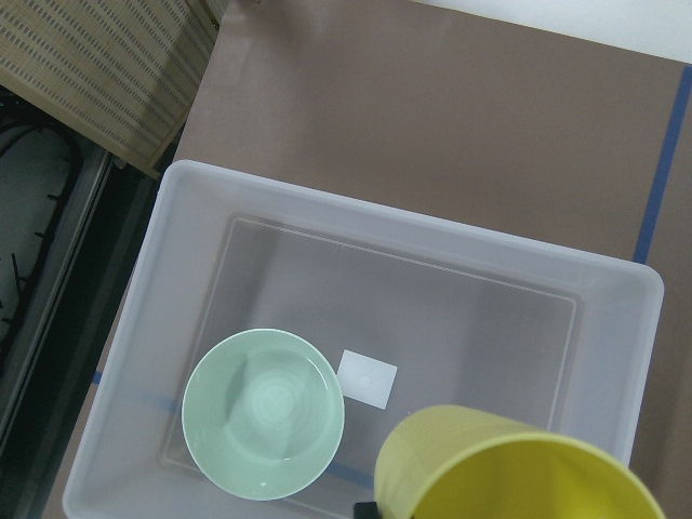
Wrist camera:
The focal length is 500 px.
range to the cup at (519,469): 7.9 inches
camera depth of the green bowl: 15.9 inches
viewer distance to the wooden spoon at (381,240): Wooden spoon not found
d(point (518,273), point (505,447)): 8.2 inches
